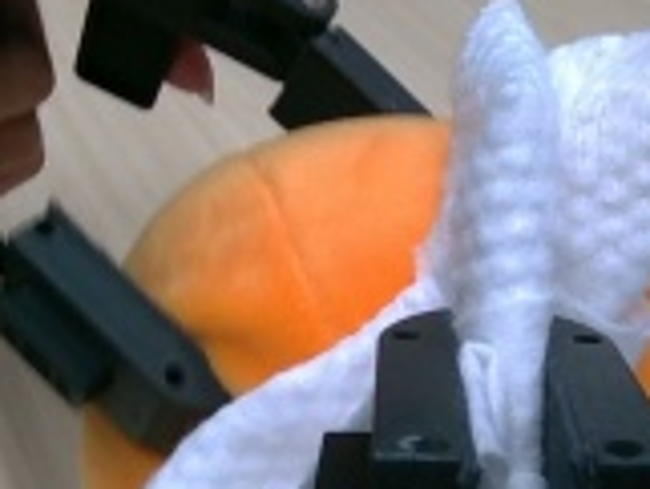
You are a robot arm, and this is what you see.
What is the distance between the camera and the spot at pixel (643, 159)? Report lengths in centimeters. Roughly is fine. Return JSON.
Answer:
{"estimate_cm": 10}
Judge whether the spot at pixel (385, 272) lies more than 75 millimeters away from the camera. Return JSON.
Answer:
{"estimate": true}
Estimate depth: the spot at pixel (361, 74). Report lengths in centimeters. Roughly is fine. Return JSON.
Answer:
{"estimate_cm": 17}
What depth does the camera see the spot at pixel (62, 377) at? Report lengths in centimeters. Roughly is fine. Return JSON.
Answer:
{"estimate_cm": 12}
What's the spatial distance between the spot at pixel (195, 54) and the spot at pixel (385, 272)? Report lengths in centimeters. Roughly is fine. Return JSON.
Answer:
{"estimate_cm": 10}
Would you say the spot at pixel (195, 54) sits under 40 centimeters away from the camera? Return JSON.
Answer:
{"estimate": true}
